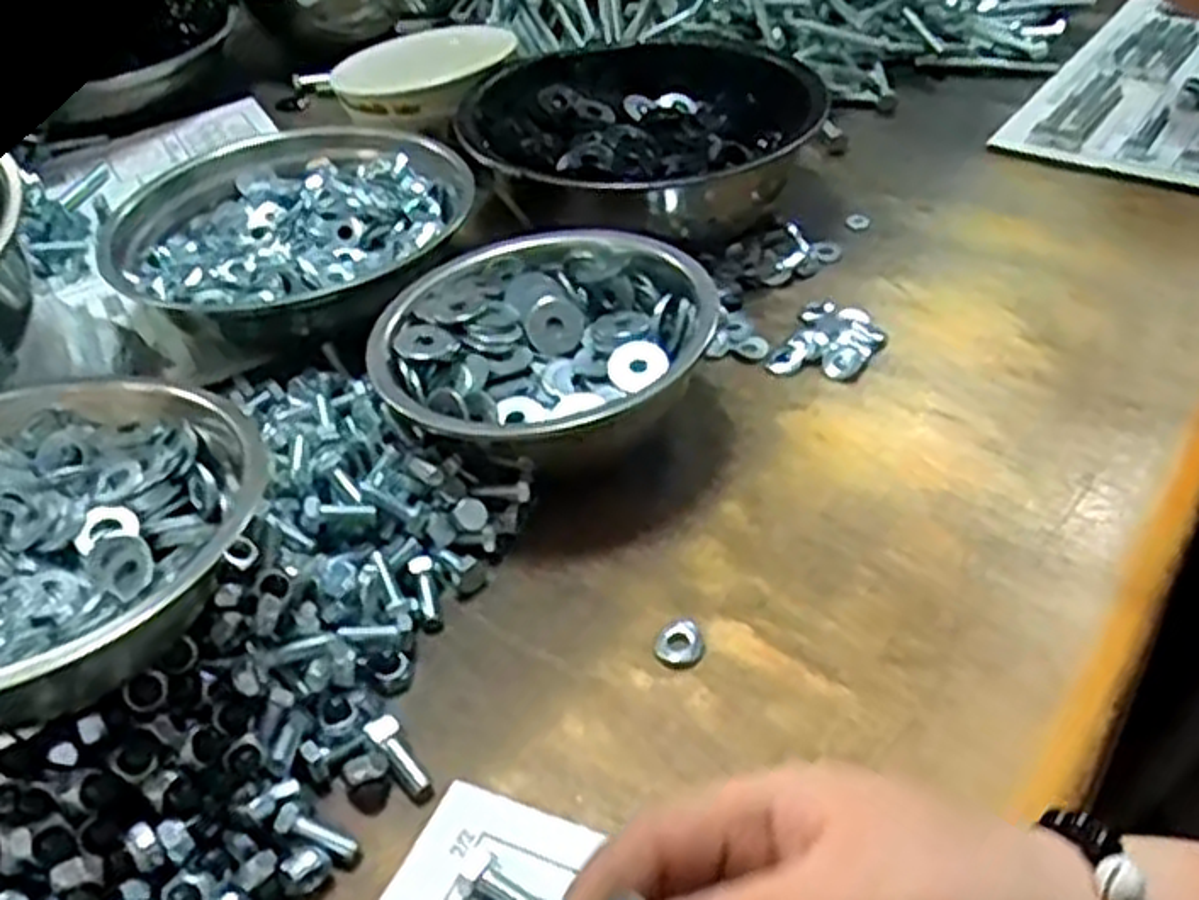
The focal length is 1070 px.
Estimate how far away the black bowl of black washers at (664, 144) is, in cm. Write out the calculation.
Endpoints: (452, 120), (825, 120)
Real size ≈ 25.4 cm
Size in the image = 825 − 452 = 373 px
Depth = focal length × real size / size in the image = 1070 × 25.4 / 373 = 72.9 cm
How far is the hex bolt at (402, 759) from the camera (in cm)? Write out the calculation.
Endpoints: (373, 719), (428, 800)
Real size ≈ 3.8 cm
Size in the image = √((428 − 373)² + (800 − 719)²) = 98 px
Depth = focal length × real size / size in the image = 1070 × 3.8 / 98 = 41.5 cm
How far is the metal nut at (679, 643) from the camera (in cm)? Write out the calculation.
Endpoints: (653, 645), (705, 645)
Real size ≈ 2.2 cm
Size in the image = 705 − 653 = 52 px
Depth = focal length × real size / size in the image = 1070 × 2.2 / 52 = 45.3 cm
